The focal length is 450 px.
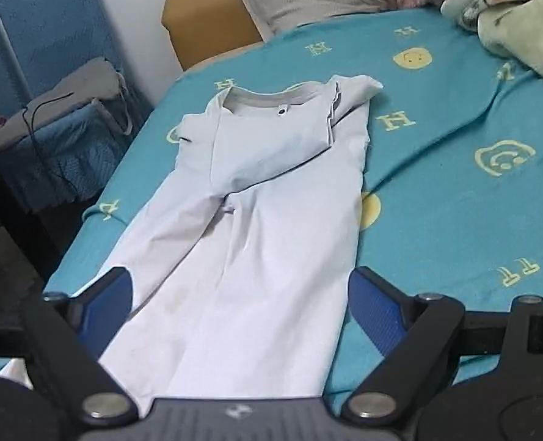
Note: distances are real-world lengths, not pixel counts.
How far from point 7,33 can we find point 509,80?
1.418 m

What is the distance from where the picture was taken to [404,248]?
0.377 m

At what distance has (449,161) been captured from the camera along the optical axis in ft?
1.531

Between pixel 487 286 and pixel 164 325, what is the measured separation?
26.6 centimetres

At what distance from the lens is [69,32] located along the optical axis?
1.217 metres

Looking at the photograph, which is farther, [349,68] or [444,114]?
[349,68]

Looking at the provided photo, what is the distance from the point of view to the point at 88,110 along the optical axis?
1.004 meters

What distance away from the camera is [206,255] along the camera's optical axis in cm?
43.6

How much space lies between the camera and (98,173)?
3.528 feet

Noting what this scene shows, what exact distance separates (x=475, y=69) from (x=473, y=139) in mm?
186

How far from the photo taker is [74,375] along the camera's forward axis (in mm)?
64

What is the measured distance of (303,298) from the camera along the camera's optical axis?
0.330 meters

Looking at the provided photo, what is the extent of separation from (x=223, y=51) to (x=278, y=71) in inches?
14.10

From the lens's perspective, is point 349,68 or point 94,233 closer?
point 94,233

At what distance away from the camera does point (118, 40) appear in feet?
4.202

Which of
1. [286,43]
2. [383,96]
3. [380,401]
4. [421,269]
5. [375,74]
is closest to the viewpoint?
[380,401]

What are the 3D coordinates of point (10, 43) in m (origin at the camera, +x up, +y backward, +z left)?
(0.559, -1.218, 0.849)

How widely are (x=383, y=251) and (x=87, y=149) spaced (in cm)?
88.5

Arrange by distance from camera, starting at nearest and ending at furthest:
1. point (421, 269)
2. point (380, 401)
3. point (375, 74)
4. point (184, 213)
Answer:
point (380, 401) → point (421, 269) → point (184, 213) → point (375, 74)

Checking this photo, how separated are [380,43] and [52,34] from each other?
1.022m

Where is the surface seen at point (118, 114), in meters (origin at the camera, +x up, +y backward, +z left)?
(0.271, -1.109, 0.397)

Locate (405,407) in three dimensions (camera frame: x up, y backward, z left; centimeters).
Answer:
(-2.8, -6.1, -2.0)

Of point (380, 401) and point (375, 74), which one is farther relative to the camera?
point (375, 74)
